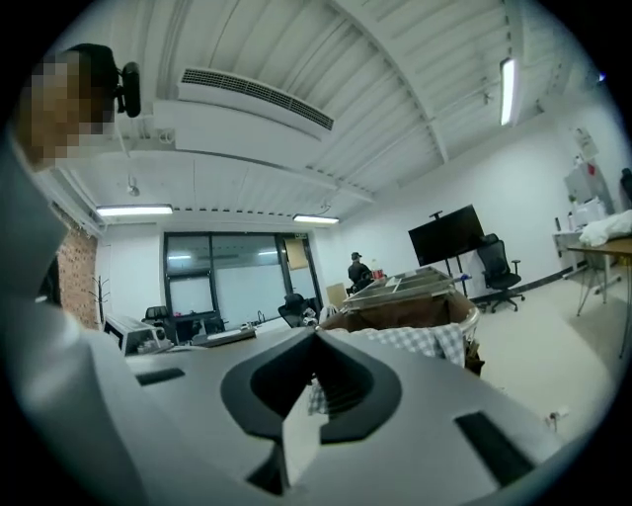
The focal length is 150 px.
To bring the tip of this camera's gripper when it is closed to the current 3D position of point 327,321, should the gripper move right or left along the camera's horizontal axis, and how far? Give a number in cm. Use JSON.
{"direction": "right", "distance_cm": 5.0}

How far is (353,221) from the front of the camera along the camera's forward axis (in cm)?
406.9

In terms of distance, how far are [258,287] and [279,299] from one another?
60.3 cm

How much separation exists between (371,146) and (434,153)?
154.9 centimetres

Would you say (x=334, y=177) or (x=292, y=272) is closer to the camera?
(x=334, y=177)

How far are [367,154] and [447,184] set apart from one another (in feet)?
5.784

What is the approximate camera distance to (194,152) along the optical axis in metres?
1.171

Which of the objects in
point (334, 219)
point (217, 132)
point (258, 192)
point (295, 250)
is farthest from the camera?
point (295, 250)

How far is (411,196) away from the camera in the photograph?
2837mm

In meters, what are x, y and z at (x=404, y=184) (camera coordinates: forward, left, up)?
(2.931, -2.021, 1.535)

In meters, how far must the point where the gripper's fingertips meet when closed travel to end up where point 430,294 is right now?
0.526

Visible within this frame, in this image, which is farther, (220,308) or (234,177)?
(220,308)

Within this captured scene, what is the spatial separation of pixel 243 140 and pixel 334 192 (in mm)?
2158

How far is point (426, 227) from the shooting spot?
2351 millimetres

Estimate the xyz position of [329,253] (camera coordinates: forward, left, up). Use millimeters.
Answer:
(4243, -397, -49)

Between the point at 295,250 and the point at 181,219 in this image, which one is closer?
the point at 181,219

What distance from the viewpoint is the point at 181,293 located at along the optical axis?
89.05 inches

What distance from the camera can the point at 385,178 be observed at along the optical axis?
9.597ft

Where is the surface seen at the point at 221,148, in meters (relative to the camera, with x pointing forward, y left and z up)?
(1.188, 0.952, 1.047)

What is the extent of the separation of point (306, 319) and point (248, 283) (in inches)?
78.53

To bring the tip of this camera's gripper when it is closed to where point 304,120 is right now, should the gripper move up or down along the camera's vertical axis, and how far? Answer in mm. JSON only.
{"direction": "up", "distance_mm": 1288}

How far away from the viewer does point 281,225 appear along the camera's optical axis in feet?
12.121

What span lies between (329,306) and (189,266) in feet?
9.457

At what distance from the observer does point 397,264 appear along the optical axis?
3137 millimetres

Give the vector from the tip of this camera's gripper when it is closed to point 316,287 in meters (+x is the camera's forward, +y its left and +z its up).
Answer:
(3.991, -0.035, -0.935)

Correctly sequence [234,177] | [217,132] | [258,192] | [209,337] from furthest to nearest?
[258,192], [234,177], [209,337], [217,132]

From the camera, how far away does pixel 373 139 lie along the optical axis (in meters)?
1.854
